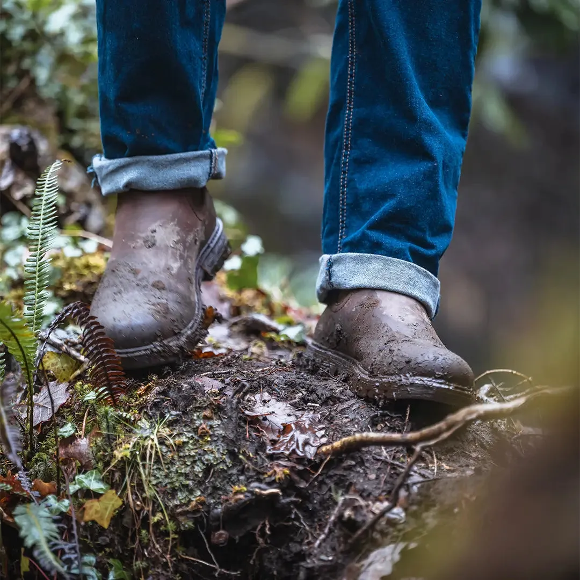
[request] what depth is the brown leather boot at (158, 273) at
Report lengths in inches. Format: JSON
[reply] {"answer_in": 45.7}
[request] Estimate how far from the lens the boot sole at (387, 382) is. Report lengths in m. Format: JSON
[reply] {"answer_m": 1.049}
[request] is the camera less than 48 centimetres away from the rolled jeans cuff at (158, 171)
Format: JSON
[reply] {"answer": false}
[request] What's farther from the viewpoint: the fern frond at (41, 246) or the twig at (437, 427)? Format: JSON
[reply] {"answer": "fern frond"}
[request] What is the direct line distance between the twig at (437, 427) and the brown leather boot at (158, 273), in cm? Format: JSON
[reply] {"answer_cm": 48.1}
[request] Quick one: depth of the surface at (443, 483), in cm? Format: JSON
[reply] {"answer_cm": 92.8}
